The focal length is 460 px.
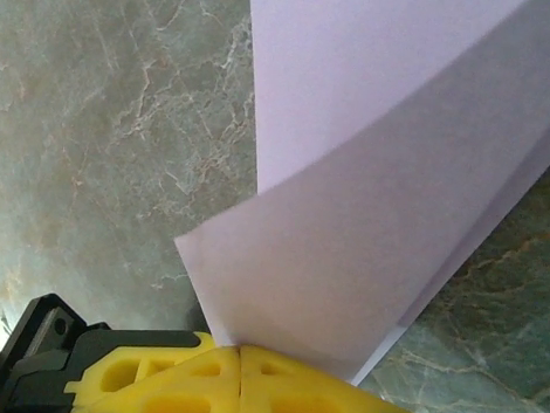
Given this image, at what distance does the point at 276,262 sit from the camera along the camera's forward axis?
8.9cm

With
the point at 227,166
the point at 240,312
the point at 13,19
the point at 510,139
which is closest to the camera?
the point at 510,139

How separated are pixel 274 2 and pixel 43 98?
0.17m

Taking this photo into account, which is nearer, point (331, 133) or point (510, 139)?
point (510, 139)

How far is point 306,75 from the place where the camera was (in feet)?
0.31

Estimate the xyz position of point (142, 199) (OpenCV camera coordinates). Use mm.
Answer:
(-51, -3, 172)

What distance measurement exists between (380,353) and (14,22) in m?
0.23

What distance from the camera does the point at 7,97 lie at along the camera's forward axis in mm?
265

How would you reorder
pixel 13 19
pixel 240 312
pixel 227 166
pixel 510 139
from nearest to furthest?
pixel 510 139 → pixel 240 312 → pixel 227 166 → pixel 13 19

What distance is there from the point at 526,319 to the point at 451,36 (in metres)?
0.05

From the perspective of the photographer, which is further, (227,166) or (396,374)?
(227,166)

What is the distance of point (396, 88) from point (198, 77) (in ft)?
0.20

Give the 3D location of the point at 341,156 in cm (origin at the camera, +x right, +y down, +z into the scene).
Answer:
(1.2, -1.0, 8.8)

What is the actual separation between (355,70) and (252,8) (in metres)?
0.03

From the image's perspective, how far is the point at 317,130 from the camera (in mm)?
95

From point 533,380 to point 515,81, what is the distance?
0.05 meters

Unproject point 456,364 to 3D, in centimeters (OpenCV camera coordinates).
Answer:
(3.6, 3.1, 9.3)

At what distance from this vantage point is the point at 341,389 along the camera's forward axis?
74 millimetres

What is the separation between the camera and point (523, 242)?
76 mm

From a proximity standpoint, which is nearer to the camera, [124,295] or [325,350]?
[325,350]

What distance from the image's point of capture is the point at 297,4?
3.54 inches

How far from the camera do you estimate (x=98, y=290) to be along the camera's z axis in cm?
25.1

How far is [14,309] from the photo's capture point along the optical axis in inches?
20.17
